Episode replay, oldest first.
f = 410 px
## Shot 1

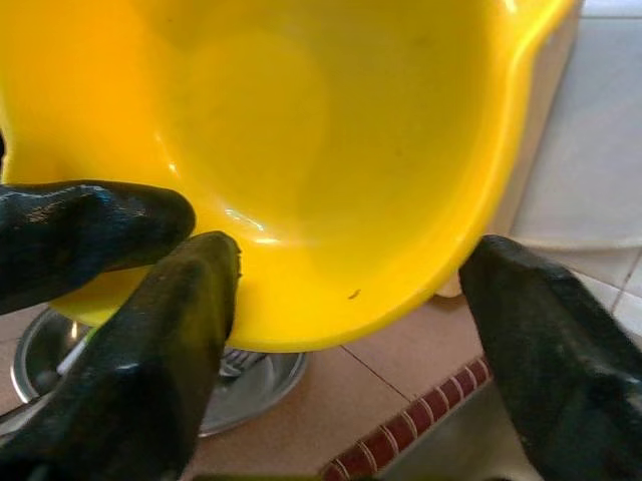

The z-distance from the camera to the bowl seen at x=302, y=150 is 13 cm.
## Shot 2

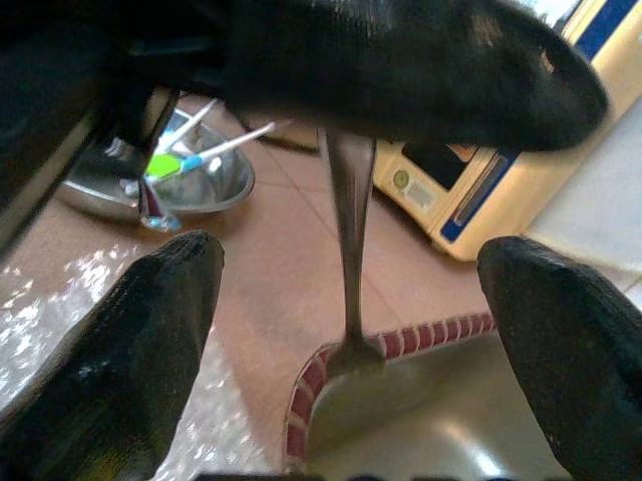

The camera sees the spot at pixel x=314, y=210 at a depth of 38 cm.
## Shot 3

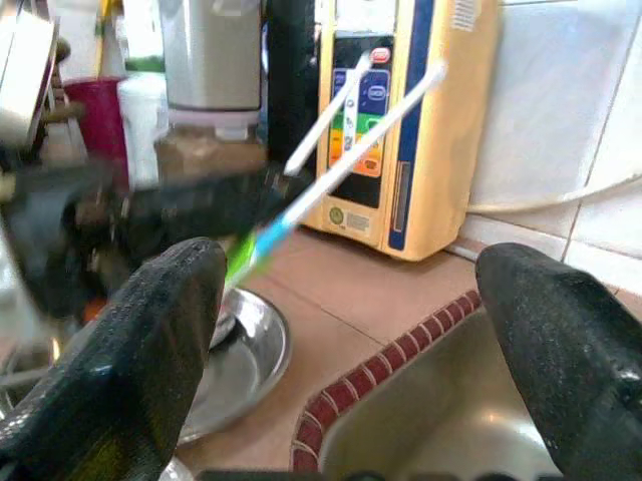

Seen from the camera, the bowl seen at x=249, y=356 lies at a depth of 28 cm.
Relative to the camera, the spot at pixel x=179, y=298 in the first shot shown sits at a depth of 7 cm.
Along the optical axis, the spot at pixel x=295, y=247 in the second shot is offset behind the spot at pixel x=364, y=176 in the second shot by 22 cm.
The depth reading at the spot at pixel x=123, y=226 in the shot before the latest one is 24 cm.
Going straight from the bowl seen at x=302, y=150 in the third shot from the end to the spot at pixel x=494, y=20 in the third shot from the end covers 7 cm.
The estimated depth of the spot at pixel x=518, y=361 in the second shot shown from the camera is 8 cm.
